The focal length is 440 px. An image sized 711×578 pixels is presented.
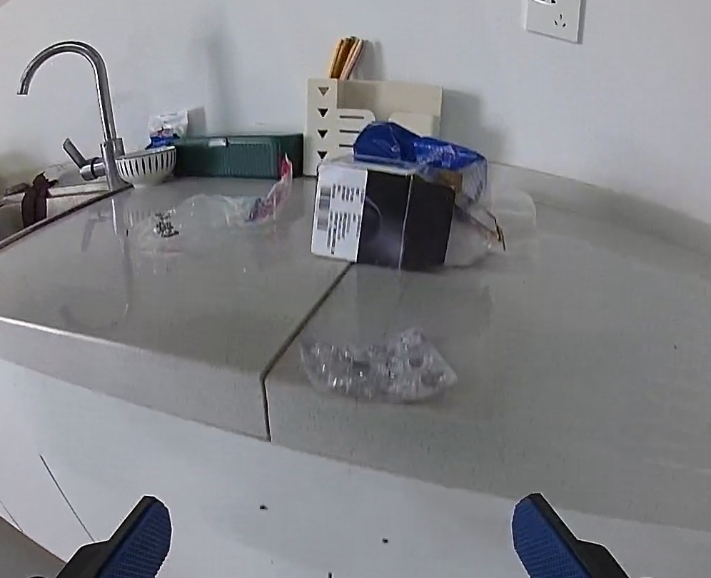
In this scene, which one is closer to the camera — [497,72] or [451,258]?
[451,258]

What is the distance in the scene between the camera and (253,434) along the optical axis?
0.24 m

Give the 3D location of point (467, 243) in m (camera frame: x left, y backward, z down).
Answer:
(-0.088, -0.345, -0.038)

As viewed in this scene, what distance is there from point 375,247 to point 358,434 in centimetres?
17.6

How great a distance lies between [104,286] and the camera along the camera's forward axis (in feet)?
1.07

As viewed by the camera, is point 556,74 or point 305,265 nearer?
point 305,265

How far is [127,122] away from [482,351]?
36.77 inches

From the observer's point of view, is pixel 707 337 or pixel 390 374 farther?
pixel 707 337

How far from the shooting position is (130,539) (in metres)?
0.07

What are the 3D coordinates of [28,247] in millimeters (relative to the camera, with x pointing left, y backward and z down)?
(414, -455, -77)

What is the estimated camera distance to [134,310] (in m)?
0.29

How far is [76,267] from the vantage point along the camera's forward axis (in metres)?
0.37

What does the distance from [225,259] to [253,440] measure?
17.6cm

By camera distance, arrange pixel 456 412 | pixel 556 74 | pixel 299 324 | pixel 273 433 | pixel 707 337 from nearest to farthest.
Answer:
pixel 456 412
pixel 273 433
pixel 299 324
pixel 707 337
pixel 556 74

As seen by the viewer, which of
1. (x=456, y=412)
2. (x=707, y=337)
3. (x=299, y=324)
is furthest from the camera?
(x=707, y=337)

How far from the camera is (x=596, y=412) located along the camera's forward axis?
0.21 metres

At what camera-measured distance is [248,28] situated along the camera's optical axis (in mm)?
712

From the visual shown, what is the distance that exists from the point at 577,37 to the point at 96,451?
2.819ft

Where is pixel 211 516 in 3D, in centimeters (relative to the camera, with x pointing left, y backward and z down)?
(12.4, -32.8, 19.1)

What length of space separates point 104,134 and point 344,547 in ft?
2.59

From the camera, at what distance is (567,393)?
8.75 inches

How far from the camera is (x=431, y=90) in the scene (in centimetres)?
64.1

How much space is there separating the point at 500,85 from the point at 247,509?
0.70 meters
